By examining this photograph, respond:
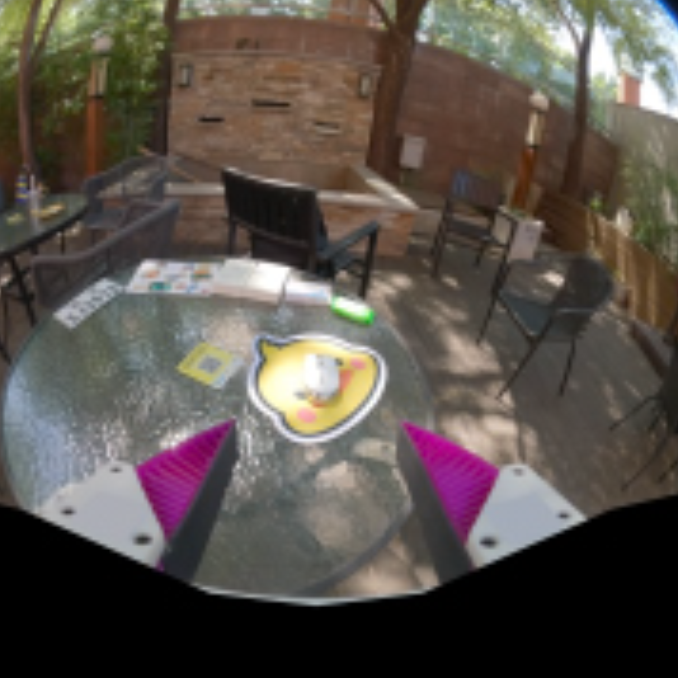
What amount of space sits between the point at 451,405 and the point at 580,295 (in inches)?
37.64

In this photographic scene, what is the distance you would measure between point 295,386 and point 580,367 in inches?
91.20

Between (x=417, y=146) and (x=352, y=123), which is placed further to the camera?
(x=417, y=146)

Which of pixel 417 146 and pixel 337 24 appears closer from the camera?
pixel 337 24

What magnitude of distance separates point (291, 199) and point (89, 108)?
3.03 metres

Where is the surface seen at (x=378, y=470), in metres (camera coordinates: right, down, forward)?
(0.056, 0.181, 0.432)

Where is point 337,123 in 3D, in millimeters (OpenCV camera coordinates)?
(15, -2654, 3523)

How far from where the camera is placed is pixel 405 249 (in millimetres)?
2782

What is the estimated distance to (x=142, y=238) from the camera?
2.862 ft

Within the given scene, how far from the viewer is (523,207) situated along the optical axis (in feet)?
11.78

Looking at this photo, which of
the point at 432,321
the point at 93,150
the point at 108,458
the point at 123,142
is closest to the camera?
the point at 108,458

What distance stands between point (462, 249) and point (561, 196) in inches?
106.77

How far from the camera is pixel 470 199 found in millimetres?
2522

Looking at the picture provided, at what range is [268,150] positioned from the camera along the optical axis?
359.2 centimetres

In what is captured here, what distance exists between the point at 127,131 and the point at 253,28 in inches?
79.29

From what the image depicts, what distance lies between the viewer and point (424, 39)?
293.9 cm

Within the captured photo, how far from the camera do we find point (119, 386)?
1.458ft

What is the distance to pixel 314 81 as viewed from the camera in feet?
10.23

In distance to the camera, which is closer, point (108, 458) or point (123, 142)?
point (108, 458)

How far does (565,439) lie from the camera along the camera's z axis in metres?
1.41

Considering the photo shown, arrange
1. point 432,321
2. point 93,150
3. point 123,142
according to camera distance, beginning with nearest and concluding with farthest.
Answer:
1. point 432,321
2. point 93,150
3. point 123,142

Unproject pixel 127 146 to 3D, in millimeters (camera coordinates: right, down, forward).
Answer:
(-2297, -2048, 2623)

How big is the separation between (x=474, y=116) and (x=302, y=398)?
5.06 metres
